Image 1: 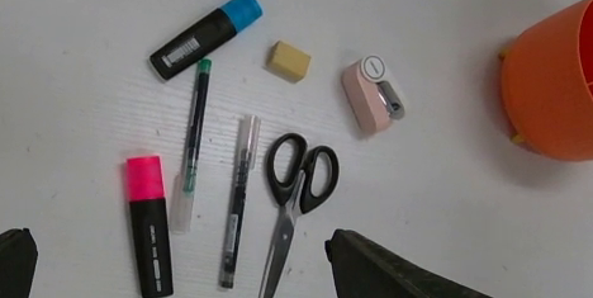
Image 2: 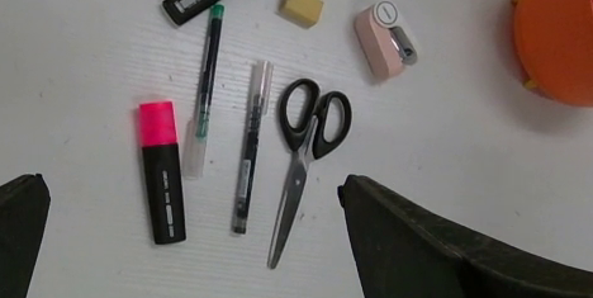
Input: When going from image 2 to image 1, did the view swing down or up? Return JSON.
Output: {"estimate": "up"}
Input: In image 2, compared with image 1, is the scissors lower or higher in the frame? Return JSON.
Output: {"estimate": "higher"}
